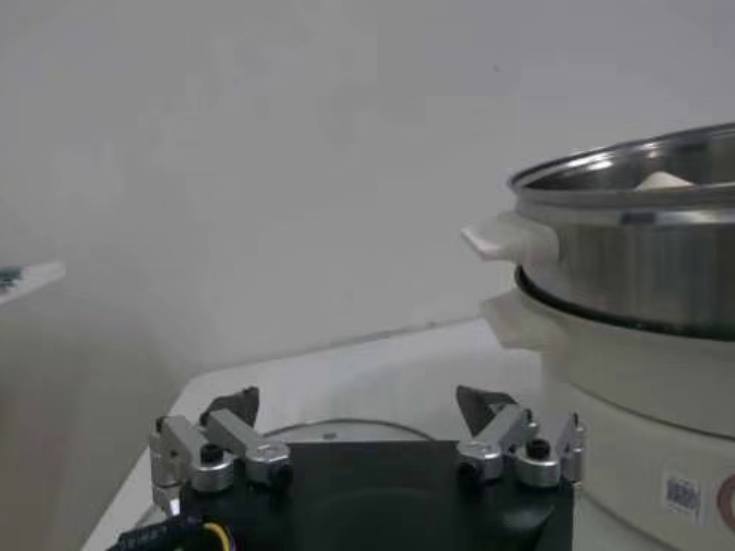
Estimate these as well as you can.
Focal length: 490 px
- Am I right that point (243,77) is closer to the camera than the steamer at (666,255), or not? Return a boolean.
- false
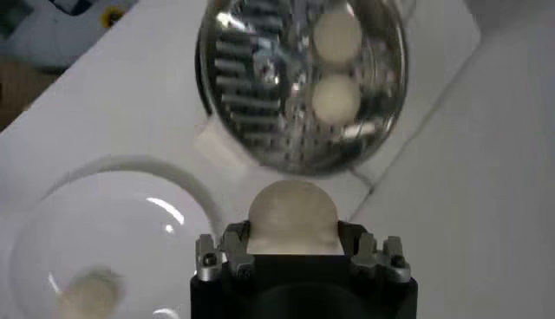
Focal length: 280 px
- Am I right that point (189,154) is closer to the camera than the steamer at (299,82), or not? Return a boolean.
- false
